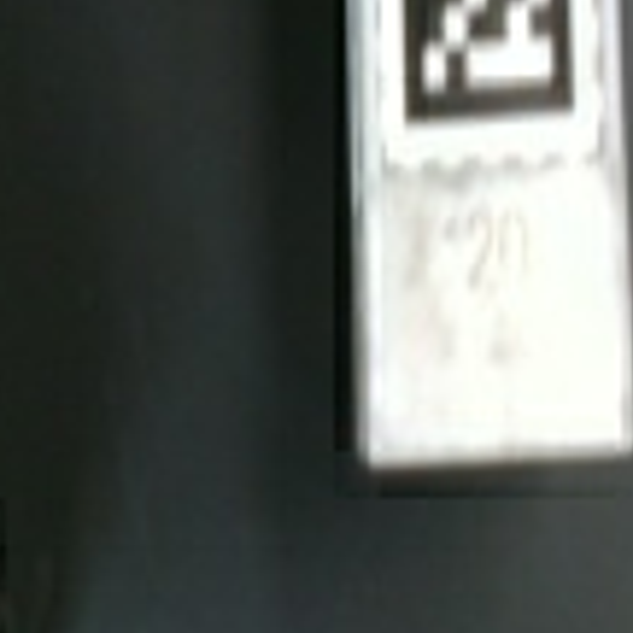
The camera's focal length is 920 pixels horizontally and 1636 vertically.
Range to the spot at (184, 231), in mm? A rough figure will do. 133 millimeters.
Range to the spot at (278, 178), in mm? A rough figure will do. 133 millimeters.
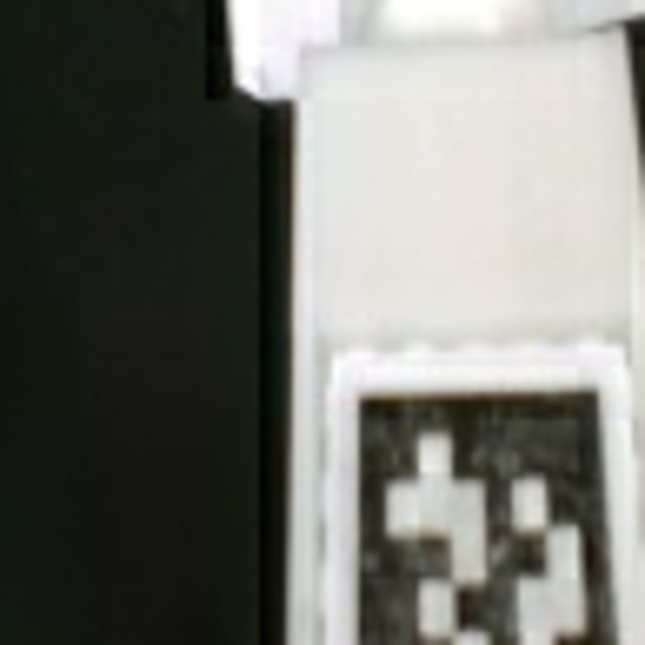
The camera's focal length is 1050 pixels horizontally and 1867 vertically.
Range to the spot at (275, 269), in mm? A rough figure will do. 182 millimeters.
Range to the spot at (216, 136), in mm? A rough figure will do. 191 millimeters.
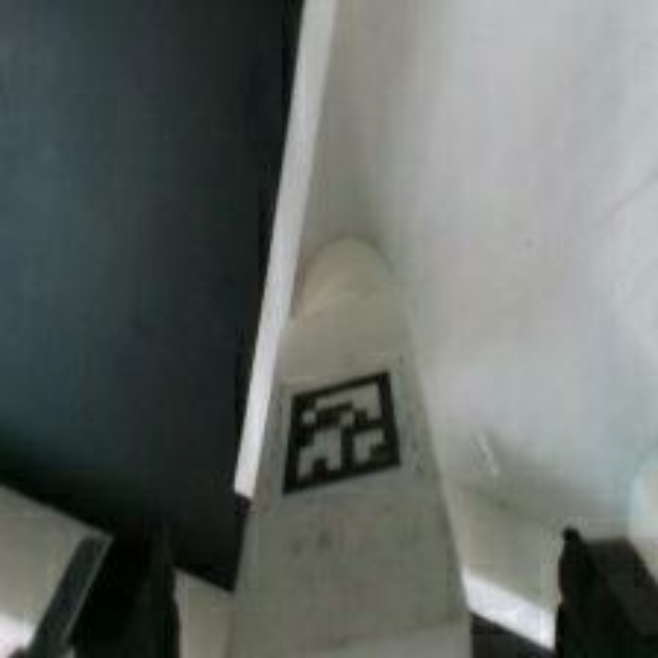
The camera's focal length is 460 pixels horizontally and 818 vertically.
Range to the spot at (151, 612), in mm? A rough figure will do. 77 millimeters.
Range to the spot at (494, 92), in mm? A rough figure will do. 129 millimeters.
